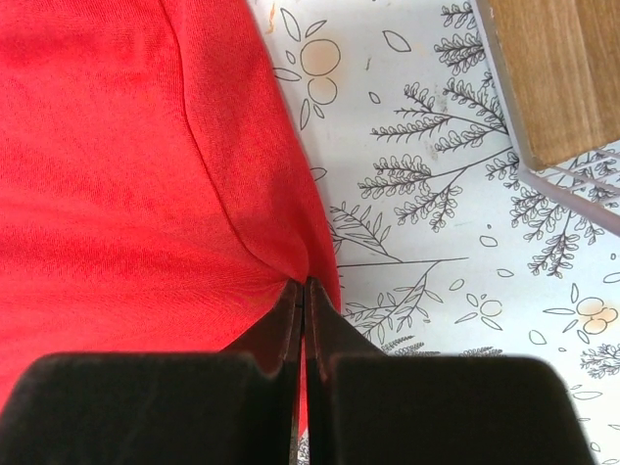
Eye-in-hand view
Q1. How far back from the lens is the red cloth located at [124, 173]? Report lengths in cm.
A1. 14.0 centimeters

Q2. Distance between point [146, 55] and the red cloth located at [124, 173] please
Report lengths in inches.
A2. 1.6 inches

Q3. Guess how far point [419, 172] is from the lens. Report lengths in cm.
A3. 13.4 centimeters

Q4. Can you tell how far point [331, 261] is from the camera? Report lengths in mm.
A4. 146 millimeters

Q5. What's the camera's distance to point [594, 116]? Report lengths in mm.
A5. 110 millimeters

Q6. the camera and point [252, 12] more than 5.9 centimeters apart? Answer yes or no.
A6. yes

